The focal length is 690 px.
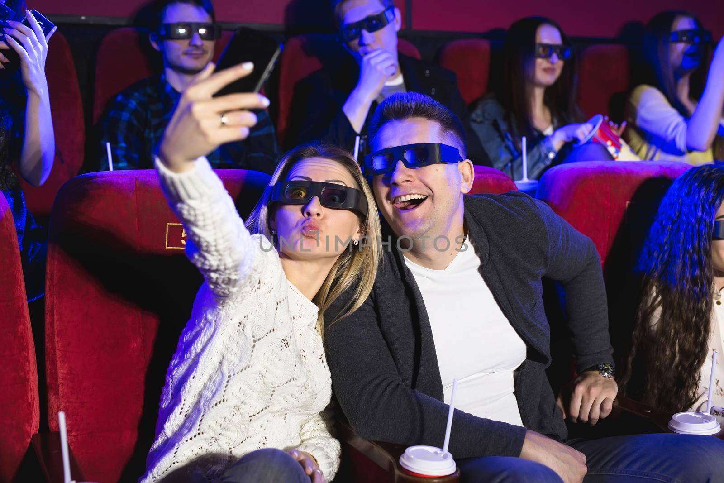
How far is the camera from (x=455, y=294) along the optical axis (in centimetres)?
136

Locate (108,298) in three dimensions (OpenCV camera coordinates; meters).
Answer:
(-0.47, 0.11, 1.29)

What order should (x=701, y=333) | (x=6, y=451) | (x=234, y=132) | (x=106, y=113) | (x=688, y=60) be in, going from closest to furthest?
(x=234, y=132), (x=6, y=451), (x=701, y=333), (x=106, y=113), (x=688, y=60)

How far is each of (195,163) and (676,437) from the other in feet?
3.10

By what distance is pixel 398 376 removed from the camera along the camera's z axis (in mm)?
1252

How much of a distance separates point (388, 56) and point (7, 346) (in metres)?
1.35

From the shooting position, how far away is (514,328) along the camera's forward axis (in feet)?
4.48

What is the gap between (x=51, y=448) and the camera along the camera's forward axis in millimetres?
1139

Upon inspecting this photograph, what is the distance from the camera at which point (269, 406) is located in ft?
3.75

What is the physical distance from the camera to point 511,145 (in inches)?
89.2

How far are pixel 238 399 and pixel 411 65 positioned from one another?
4.77ft

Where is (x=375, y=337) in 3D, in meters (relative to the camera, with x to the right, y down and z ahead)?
(0.03, 0.18, 1.27)

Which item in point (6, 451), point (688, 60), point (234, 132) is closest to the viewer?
point (234, 132)

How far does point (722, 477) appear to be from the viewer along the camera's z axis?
111 centimetres

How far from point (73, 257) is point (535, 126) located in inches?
62.3

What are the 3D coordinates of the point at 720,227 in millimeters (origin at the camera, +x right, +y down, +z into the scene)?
(752, -30, 1446)

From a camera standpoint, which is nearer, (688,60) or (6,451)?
(6,451)

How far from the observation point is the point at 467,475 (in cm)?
109

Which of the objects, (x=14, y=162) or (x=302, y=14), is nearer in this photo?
(x=14, y=162)

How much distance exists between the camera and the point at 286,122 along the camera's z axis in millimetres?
2207

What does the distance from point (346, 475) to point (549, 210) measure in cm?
69

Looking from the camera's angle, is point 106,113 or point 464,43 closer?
point 106,113

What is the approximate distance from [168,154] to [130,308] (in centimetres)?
60
